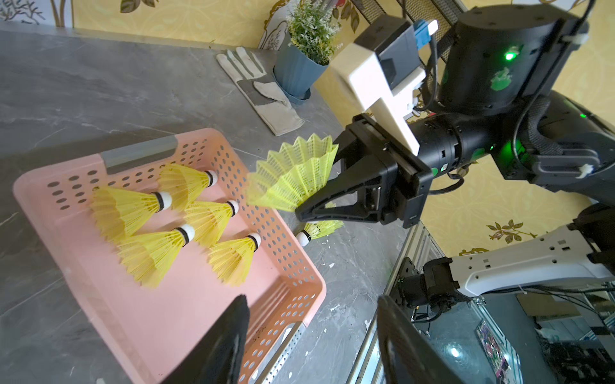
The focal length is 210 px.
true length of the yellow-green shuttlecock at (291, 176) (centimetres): 7.3
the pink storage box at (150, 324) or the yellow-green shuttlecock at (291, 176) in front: yellow-green shuttlecock
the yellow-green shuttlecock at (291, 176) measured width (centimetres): 4.1
